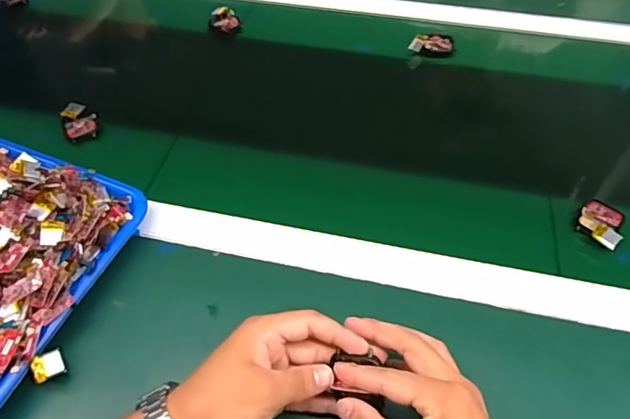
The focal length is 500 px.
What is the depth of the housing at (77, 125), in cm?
57.3
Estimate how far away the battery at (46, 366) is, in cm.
38.3
